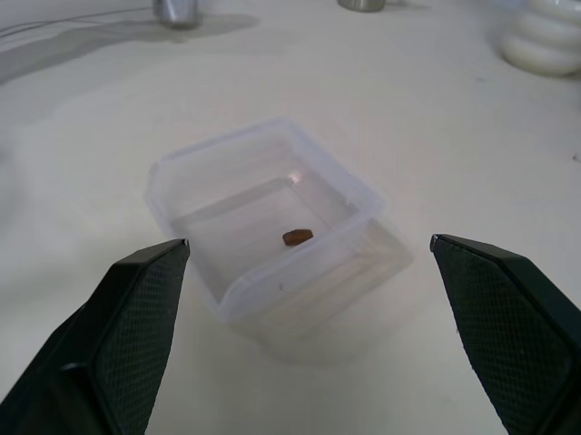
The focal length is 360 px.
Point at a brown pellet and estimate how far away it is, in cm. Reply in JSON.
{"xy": [297, 236], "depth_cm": 22.6}
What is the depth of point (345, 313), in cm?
20.2
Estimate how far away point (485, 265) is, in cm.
7.7
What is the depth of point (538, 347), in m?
0.062
